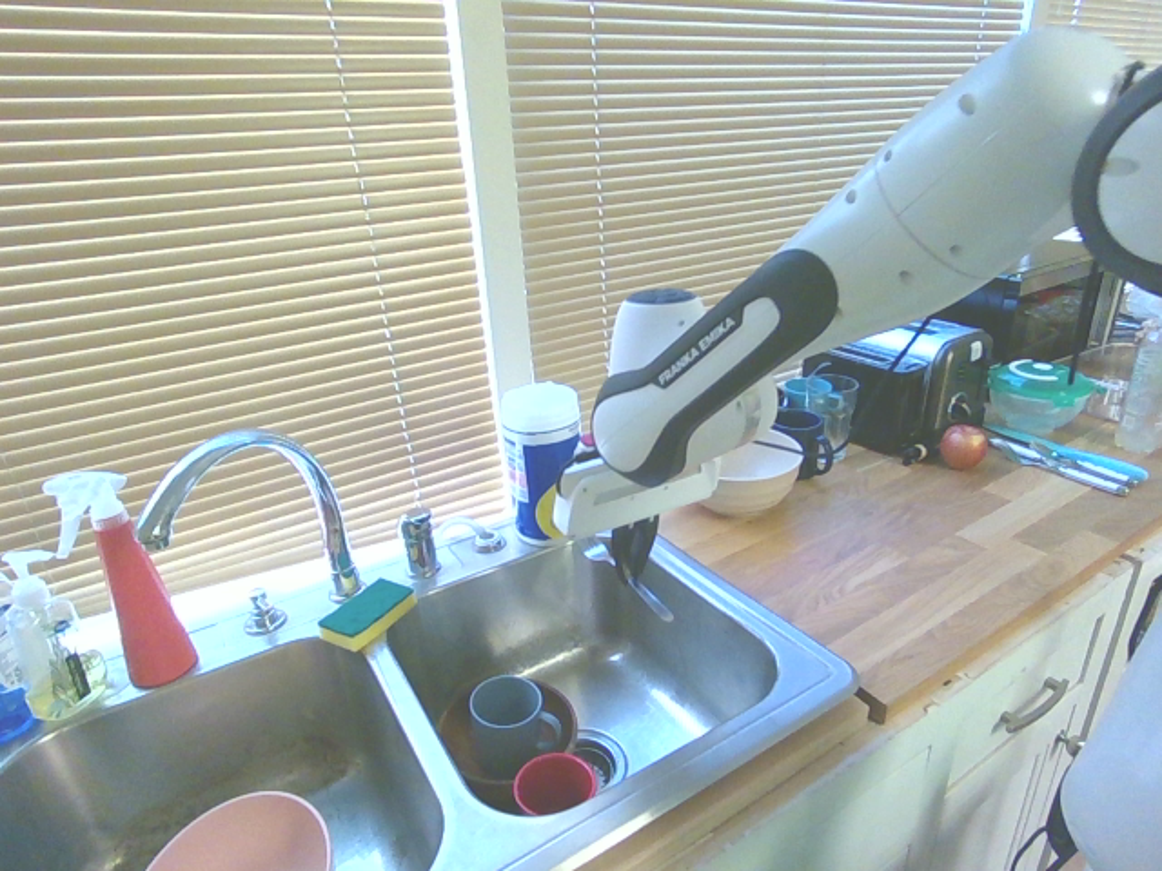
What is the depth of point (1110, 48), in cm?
37.3
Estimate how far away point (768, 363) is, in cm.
49.1
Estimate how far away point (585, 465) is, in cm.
73.5
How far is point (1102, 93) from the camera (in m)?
0.36
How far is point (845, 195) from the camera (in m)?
0.46
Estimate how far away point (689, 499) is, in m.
0.82
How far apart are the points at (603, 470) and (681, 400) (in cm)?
21.2
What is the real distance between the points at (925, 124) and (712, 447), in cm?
28.5
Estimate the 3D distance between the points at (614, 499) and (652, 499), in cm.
5.3
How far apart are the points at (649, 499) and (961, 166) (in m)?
0.47
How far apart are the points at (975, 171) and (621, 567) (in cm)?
57.0
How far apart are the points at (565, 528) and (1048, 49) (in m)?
0.55
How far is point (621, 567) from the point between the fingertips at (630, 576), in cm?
1.9
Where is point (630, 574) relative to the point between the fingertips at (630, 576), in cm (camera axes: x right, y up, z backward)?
-0.1, 0.6, 1.9
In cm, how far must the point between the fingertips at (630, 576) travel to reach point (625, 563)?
3.2
